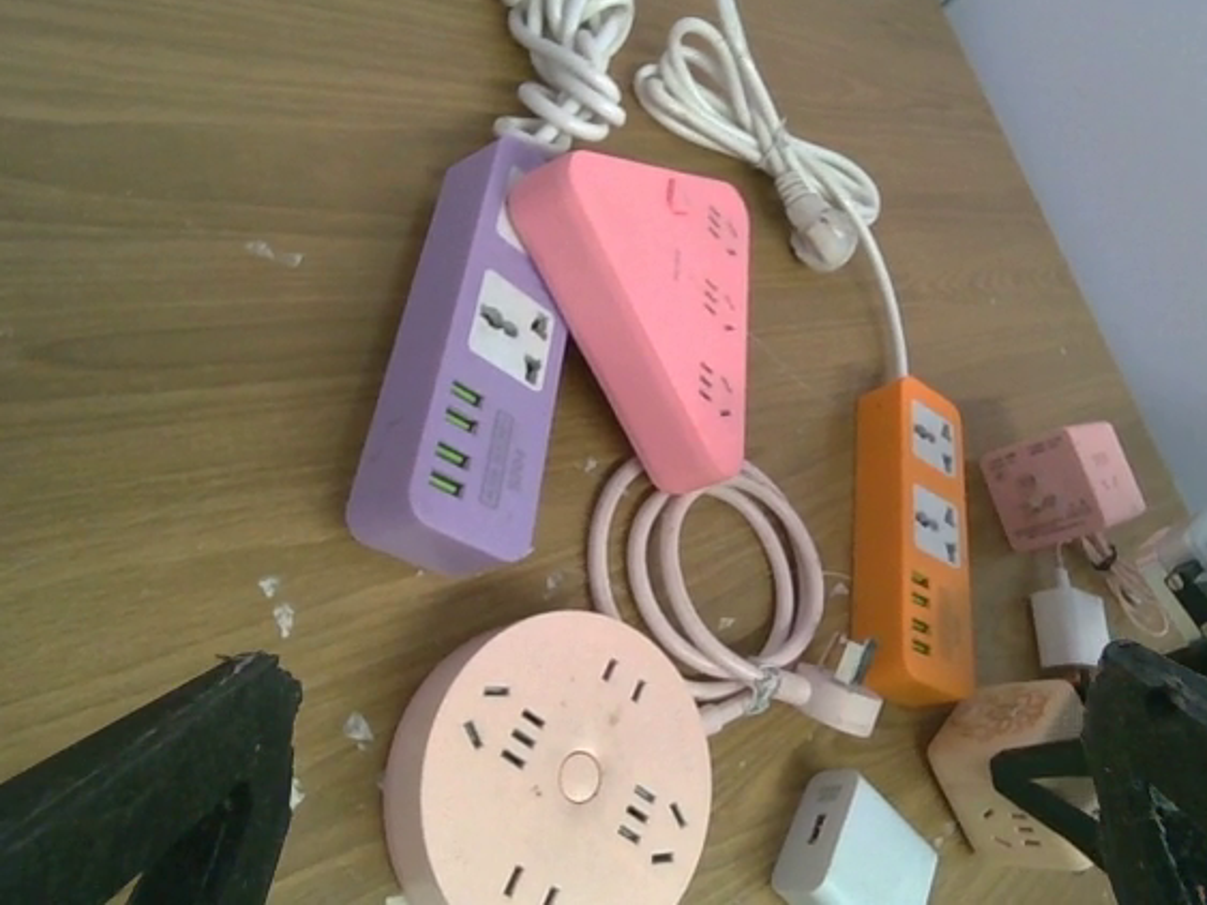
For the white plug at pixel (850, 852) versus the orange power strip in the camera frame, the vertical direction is down.
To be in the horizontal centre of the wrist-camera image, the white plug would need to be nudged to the left.
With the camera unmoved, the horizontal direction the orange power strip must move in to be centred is left.
